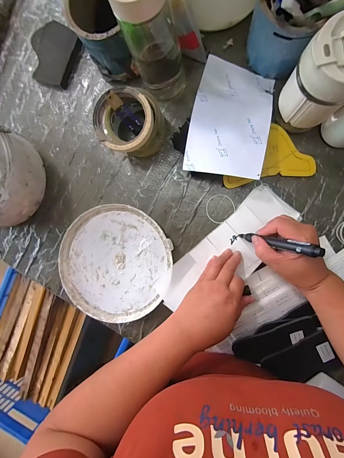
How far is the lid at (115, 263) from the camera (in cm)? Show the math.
Edge pixels: (115, 204), (115, 323)
Real span ≈ 22.6 cm
Span in pixels = 323 − 204 = 119 px
Focal length ≈ 230 px
Distance from the camera = focal length × real span ÷ span in pixels = 230 × 22.6 ÷ 119 = 43.7 cm
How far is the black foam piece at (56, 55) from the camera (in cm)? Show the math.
Edge pixels: (56, 21), (56, 89)
Real span ≈ 12.7 cm
Span in pixels = 89 − 21 = 68 px
Distance from the camera = focal length × real span ÷ span in pixels = 230 × 12.7 ÷ 68 = 43.0 cm
